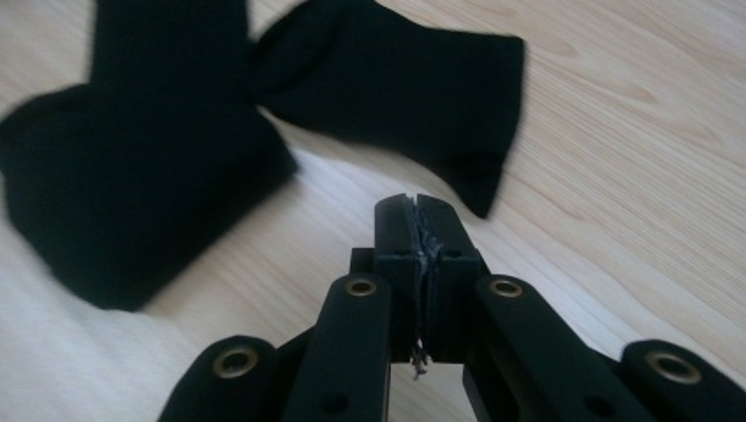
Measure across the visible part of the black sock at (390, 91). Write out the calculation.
Real size ≈ 13.3 cm
Edge pixels: (256, 48), (514, 131)
Size in the image = √((514 - 256)² + (131 - 48)²) = 271 px
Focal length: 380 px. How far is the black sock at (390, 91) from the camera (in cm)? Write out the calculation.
Depth = focal length × real size / size in the image = 380 × 13.3 / 271 = 18.6 cm
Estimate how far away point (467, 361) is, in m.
0.08
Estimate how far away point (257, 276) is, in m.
0.14
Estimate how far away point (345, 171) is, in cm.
16.8
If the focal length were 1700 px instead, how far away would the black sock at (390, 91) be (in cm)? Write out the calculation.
Depth = focal length × real size / size in the image = 1700 × 13.3 / 271 = 83.4 cm
